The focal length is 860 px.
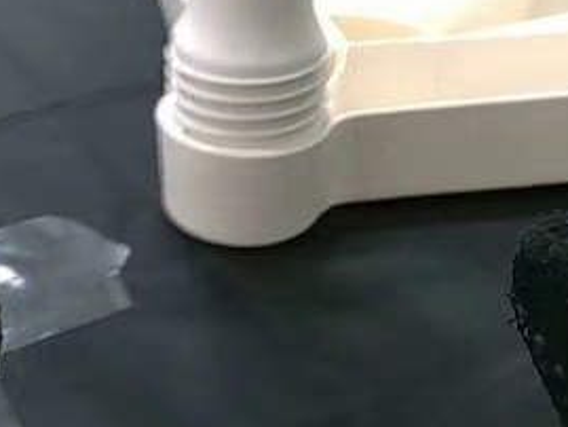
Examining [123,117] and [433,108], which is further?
[123,117]

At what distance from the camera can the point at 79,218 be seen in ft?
0.872

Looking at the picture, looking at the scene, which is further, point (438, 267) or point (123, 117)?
point (123, 117)

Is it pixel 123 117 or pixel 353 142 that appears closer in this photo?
pixel 353 142

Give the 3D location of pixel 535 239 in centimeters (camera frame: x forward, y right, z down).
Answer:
(10.0, 2.8, 0.3)

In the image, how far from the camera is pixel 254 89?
0.229m

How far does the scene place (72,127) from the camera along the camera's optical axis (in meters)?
0.314

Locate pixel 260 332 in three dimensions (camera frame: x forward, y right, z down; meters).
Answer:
(0.227, -0.007, 0.032)

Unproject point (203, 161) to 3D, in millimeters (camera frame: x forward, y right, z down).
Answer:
(238, -23, -14)

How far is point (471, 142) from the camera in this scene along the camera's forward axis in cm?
27.0

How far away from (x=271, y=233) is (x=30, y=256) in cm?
7.1

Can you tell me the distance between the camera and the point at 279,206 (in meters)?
0.246

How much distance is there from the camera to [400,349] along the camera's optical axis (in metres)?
0.225

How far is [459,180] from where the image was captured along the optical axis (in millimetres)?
278

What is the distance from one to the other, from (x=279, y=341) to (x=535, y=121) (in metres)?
0.109

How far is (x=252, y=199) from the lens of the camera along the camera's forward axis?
0.243 metres

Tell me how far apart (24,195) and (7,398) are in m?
0.090

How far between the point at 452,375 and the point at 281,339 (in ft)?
0.143

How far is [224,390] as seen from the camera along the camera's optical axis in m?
0.210

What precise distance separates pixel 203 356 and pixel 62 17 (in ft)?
0.779

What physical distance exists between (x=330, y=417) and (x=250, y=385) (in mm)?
21
